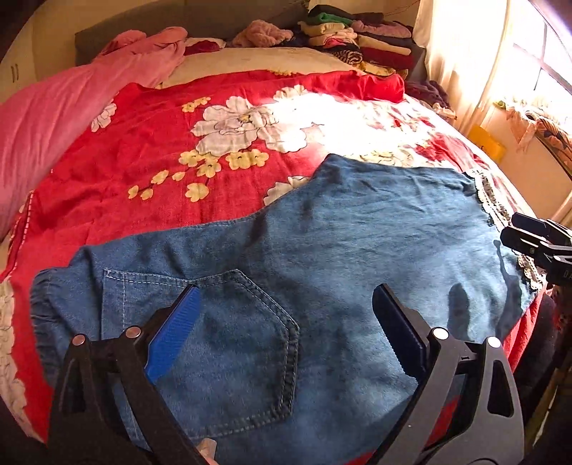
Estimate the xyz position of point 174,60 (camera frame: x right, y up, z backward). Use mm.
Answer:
(-510, 777, -701)

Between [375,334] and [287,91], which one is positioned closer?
[375,334]

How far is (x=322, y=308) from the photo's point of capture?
128 mm

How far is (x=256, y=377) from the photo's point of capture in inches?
4.01

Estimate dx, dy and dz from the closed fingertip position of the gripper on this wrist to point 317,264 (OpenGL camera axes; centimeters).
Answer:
(2.1, 1.1, -1.3)

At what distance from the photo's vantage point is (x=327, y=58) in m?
0.941

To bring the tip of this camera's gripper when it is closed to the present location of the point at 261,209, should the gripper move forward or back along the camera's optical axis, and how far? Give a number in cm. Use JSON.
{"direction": "forward", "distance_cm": 4.2}

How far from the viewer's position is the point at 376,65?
129.1 cm

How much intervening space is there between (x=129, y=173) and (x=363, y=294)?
26.6 cm

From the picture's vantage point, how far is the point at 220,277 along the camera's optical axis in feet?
0.440

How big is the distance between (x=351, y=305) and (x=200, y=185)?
16.6 centimetres

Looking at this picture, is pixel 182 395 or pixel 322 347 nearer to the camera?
pixel 182 395

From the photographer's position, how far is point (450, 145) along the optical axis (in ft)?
1.011

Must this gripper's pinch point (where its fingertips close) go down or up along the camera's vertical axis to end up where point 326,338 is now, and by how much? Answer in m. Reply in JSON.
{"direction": "down", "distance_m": 0.031}

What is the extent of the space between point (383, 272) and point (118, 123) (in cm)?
47.4

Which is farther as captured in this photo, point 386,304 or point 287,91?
point 287,91

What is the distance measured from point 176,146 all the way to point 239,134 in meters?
0.080

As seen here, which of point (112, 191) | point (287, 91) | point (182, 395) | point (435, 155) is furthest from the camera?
point (287, 91)

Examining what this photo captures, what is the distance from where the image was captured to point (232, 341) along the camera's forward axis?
112mm

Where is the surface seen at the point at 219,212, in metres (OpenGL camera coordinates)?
(-0.055, 0.013, -0.179)

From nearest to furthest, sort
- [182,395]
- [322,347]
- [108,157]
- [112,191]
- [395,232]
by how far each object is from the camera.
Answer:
1. [182,395]
2. [322,347]
3. [395,232]
4. [112,191]
5. [108,157]

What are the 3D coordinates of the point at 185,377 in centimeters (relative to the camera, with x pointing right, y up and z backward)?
(-5.5, -8.2, -9.1)

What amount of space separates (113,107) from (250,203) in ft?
1.527

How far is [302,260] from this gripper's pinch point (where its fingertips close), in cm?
2.2

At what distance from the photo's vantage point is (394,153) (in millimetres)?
275

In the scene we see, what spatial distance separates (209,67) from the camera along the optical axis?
0.663 m

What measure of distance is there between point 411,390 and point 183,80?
0.854 metres
